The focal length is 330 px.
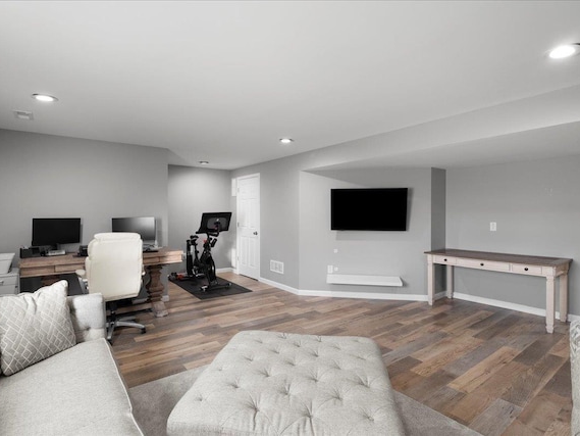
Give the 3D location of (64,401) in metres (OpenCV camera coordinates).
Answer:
(-0.98, 0.80, 1.42)

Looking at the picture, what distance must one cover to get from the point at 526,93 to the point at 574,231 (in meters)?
2.36

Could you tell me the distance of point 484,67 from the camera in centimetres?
226

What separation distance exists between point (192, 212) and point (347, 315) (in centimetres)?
404

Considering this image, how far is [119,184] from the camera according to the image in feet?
15.0

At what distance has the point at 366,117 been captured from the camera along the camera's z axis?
134 inches

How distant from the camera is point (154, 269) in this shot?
14.1 ft

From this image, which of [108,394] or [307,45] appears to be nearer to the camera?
[108,394]

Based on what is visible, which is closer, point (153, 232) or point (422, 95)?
point (422, 95)

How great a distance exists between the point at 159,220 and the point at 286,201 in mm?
2048

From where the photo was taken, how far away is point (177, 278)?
20.1 ft

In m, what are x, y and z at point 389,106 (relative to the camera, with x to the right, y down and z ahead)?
(0.91, -1.01, 3.04)

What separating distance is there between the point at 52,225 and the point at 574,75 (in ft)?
17.4

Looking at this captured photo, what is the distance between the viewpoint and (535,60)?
216 cm

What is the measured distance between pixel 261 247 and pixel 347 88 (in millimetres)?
4113

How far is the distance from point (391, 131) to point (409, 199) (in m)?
1.48

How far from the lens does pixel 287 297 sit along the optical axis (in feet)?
16.8

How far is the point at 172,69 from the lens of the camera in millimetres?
2275

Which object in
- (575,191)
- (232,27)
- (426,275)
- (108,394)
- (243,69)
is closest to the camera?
(108,394)

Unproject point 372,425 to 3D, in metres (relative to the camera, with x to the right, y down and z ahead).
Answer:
(0.34, 0.84, 1.36)

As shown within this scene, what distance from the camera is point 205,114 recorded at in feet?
10.7

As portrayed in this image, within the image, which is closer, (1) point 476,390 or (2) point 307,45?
(2) point 307,45

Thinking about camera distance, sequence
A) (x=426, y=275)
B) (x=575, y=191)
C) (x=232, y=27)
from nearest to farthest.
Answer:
1. (x=232, y=27)
2. (x=575, y=191)
3. (x=426, y=275)
